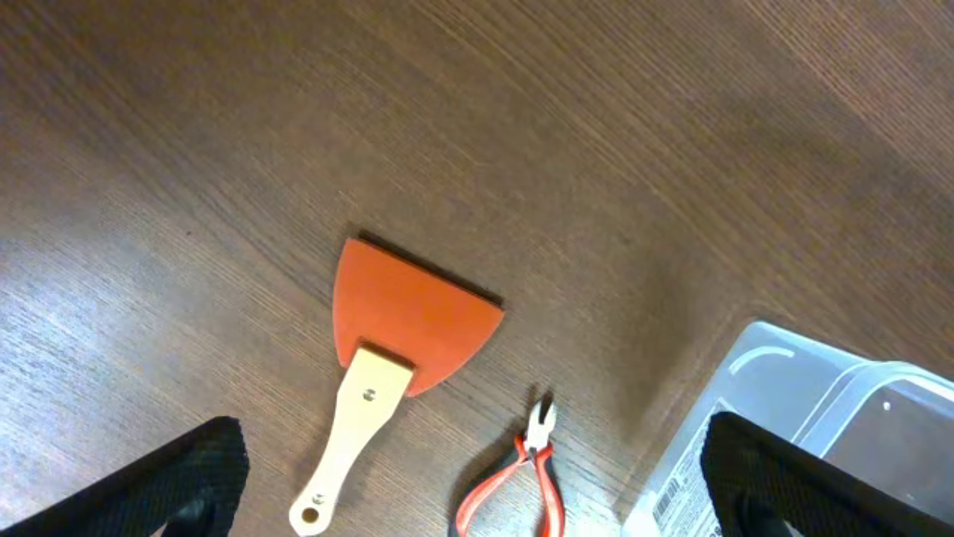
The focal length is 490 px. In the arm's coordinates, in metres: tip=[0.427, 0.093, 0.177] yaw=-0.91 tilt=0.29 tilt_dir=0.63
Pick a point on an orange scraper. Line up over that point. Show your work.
Orange scraper: pixel (397, 336)
Spot straight below the gripper: (474, 274)
Offset right in the image ≈ -0.043 m
Offset up in the image ≈ -0.035 m
Image right, in the arm's axes = (cos(yaw), sin(yaw)) = (cos(-0.91), sin(-0.91)) = (0.614, -0.790)
Image up, in the arm's axes = (-sin(yaw), cos(yaw)) = (0.790, 0.614)
Move = offset right × image right + offset up × image up = -0.043 × (0.614, -0.790) + (-0.035) × (0.790, 0.614) = (-0.054, 0.012) m
Goal = tip + move = (0.427, 0.093) + (-0.054, 0.012) = (0.373, 0.105) m
Distance to move = √((-0.054)² + 0.012²) = 0.055 m
Lined up before the move (within 0.02 m)? 0.055 ≥ 0.02, so no
